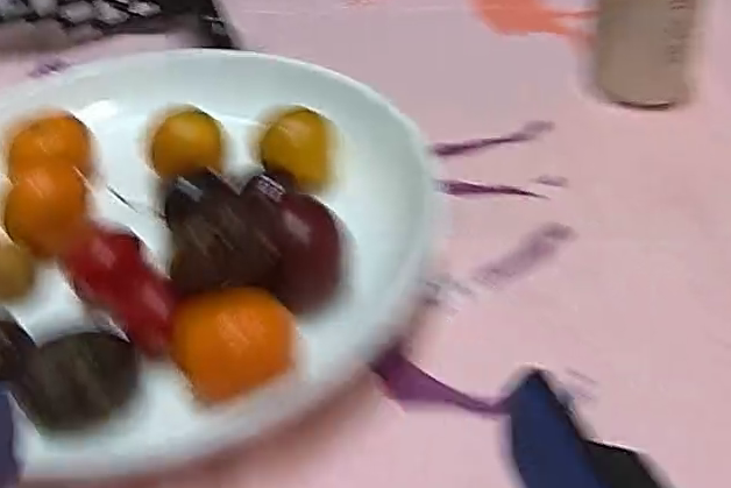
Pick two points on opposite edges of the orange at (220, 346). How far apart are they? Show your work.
True span ~ 3.7 cm
Edge pixels: (174, 360), (293, 325)
Span in the image = sqrt((293 - 174)**2 + (360 - 325)**2) = 124 px
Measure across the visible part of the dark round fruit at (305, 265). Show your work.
True span ~ 3.9 cm
Edge pixels: (303, 314), (310, 197)
Span in the image = sqrt((310 - 303)**2 + (314 - 197)**2) = 117 px
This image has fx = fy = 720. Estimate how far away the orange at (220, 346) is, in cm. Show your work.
Distance = focal length * true span / span in the image = 720 * 3.7 / 124 = 21.5 cm
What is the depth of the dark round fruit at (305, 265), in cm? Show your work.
Distance = focal length * true span / span in the image = 720 * 3.9 / 117 = 24.0 cm
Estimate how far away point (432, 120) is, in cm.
35.5
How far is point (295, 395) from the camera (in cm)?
18.8
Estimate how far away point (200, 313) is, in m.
0.211
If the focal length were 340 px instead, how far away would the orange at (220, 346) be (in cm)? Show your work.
Distance = focal length * true span / span in the image = 340 * 3.7 / 124 = 10.1 cm
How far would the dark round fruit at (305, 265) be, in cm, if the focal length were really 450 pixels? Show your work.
Distance = focal length * true span / span in the image = 450 * 3.9 / 117 = 15.0 cm
